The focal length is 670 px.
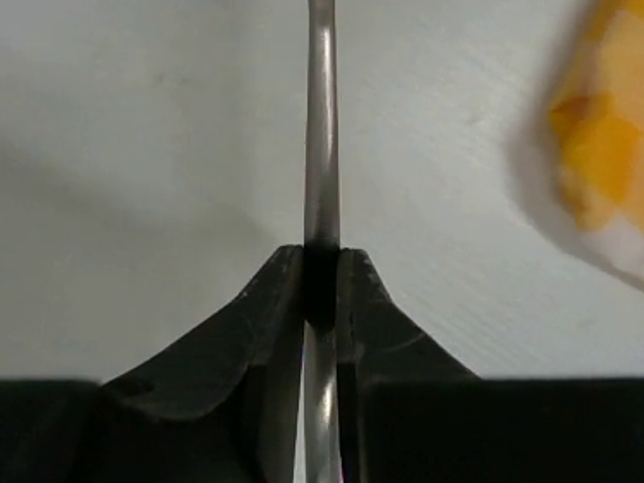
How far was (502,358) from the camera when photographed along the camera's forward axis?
0.720 ft

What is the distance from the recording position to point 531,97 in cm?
20.7

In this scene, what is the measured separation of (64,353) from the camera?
20.3 cm

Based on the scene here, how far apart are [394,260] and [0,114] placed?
12.2 centimetres

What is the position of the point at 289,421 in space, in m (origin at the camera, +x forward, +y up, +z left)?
(0.100, -0.026, 0.005)

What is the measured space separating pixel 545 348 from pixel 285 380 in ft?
0.49

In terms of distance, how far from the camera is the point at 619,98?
0.19 metres

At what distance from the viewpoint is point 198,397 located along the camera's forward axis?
0.137 feet

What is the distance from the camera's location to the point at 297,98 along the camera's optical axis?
0.654 feet

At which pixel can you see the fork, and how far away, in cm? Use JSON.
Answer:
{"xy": [318, 55], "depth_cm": 14.7}

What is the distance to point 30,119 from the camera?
0.629 ft

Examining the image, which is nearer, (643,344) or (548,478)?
(548,478)

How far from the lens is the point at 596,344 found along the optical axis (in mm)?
223

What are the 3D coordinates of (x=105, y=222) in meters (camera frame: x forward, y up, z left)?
(0.199, 0.006, 0.063)

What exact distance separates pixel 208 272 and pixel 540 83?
0.389ft

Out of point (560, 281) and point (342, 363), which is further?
point (560, 281)

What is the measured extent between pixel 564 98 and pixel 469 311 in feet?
0.24
